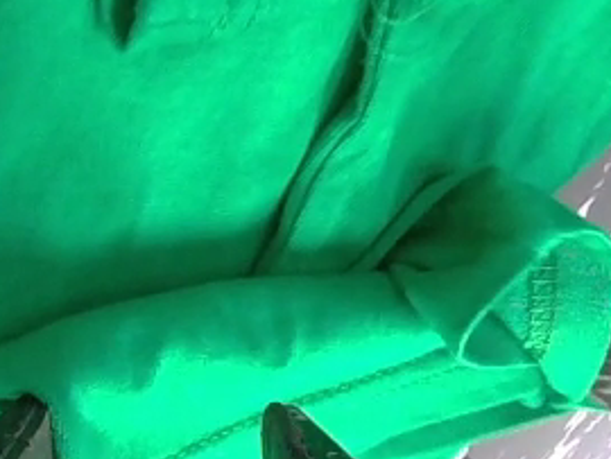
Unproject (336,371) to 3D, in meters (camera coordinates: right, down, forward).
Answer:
(0.006, 0.029, 0.178)

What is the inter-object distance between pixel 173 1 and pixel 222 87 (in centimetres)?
2.7

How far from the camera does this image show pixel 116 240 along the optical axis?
0.157 meters

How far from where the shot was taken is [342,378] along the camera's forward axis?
18.2 centimetres

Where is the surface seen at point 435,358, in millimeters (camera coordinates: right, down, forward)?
(27, 28, 192)

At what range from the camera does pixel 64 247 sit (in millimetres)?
149

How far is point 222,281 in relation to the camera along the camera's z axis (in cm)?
17.4

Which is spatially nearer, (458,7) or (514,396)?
(458,7)

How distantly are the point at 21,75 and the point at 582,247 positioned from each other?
118 mm

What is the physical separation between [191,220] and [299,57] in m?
0.036

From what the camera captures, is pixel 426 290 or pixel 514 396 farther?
pixel 514 396

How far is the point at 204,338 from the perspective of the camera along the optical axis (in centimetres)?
15.9

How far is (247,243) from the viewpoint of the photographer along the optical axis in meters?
0.182

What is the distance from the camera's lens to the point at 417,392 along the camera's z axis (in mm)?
197

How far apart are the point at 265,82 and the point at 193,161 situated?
0.019 metres

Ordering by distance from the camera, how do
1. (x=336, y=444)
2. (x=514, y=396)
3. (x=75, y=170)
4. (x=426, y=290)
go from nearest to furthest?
1. (x=336, y=444)
2. (x=75, y=170)
3. (x=426, y=290)
4. (x=514, y=396)

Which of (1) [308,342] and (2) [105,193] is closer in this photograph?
(2) [105,193]

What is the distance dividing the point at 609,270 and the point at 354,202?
54mm

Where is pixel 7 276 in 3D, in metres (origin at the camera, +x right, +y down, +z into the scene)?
(-0.050, 0.008, 0.144)

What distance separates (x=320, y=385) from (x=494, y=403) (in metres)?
0.055

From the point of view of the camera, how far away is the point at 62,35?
0.406 feet

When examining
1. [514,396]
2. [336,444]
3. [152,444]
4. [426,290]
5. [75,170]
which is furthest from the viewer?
[514,396]

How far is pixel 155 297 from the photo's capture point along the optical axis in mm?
163
